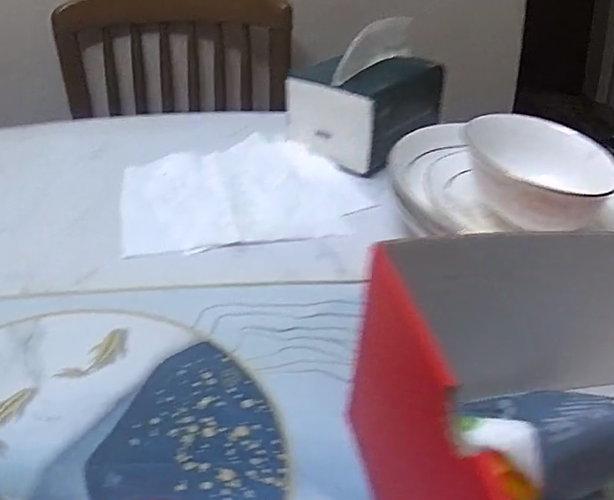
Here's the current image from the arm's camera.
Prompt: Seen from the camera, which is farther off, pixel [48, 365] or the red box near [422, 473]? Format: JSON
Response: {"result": "pixel [48, 365]"}

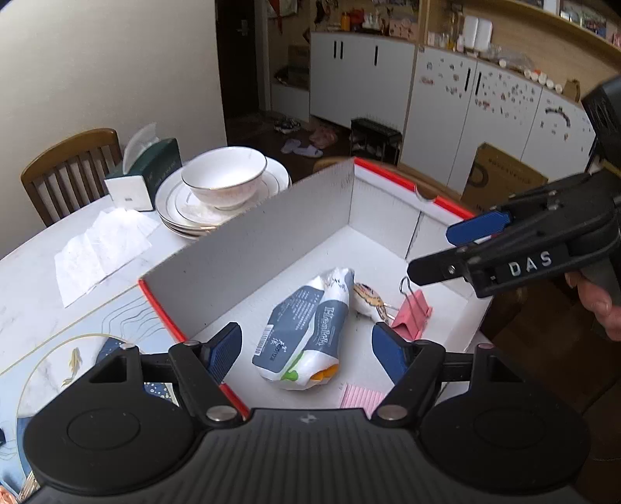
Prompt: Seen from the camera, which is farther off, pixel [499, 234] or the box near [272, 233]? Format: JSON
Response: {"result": "box near [272, 233]"}

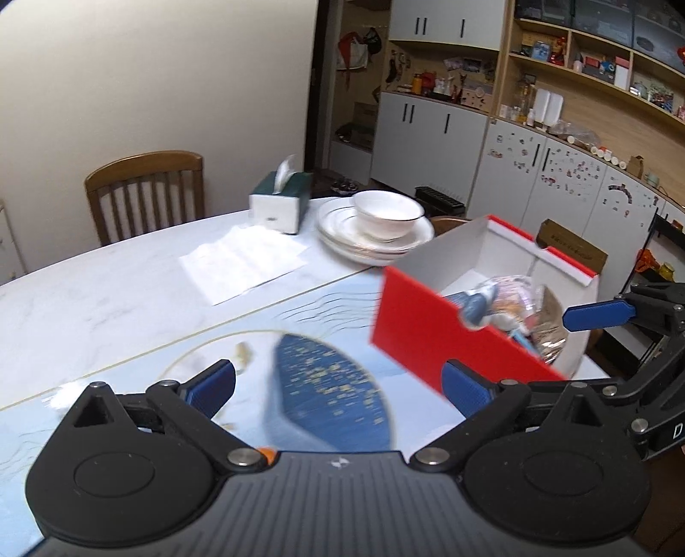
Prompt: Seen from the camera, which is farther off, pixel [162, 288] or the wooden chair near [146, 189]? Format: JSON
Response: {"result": "wooden chair near [146, 189]"}

